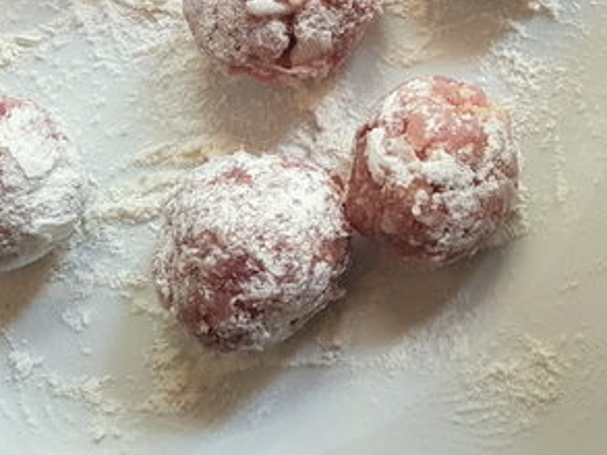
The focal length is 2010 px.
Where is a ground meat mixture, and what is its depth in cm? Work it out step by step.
Location: (434, 170)
Edges: (405, 255), (465, 83)
Size in pixels = √((465 - 405)² + (255 - 83)²) = 182 px
Physical size ≈ 3.0 cm
Depth = focal length · physical size / size in pixels = 2010 · 3.0 / 182 = 33.1 cm
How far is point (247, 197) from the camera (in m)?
0.334
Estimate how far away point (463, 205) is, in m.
0.333
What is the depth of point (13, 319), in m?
0.347
